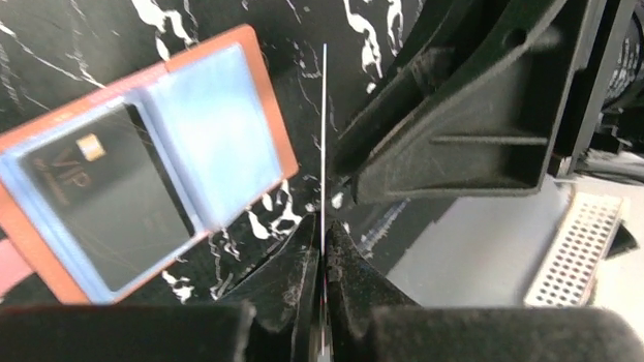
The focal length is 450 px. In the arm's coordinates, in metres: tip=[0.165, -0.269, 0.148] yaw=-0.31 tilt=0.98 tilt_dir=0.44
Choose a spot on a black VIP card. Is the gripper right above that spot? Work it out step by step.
Black VIP card: at (97, 175)
Where the gripper would land: (148, 158)
Gap right in the picture ≈ -0.026 m
Gap up in the picture ≈ -0.003 m
Picture right, in the arm's axes = (cos(yaw), sin(yaw)) = (cos(-0.31), sin(-0.31)) = (0.952, -0.305)
Picture up, in the arm's axes = (-sin(yaw), cos(yaw)) = (0.305, 0.952)
Move = gap right * picture right + gap up * picture up = -0.026 * (0.952, -0.305) + (-0.003) * (0.305, 0.952) = (-0.026, 0.005) m
New position = tip + move = (0.165, -0.269) + (-0.026, 0.005) = (0.139, -0.264) m
Length of the move = sqrt((-0.026)^2 + 0.005^2) = 0.026 m
Lined up (within 0.02 m)? 0.026 >= 0.02, so no
